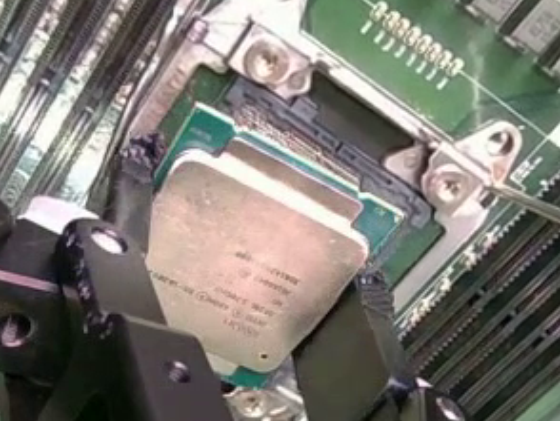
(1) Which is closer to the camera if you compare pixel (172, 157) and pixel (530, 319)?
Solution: pixel (172, 157)
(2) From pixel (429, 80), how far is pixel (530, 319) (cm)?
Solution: 6.3
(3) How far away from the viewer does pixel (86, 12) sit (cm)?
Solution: 14.7
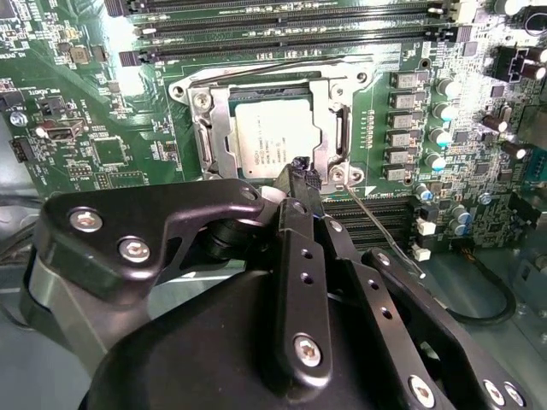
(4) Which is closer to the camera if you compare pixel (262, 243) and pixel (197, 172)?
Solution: pixel (262, 243)
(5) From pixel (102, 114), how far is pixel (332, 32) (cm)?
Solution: 12.5
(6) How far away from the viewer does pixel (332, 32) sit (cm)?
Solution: 16.0
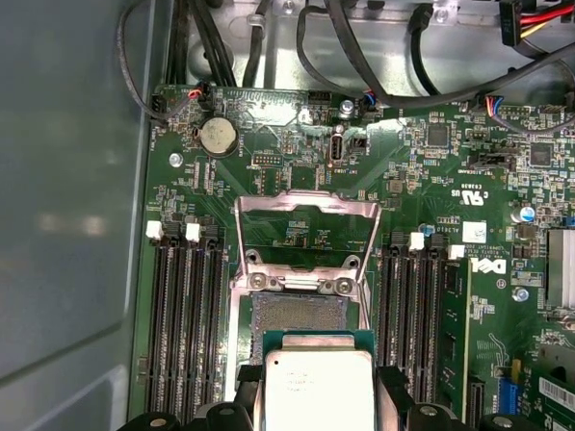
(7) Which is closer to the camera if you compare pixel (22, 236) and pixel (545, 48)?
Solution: pixel (22, 236)
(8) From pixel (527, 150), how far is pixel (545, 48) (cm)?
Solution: 6.7
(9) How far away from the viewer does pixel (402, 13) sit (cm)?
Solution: 23.1
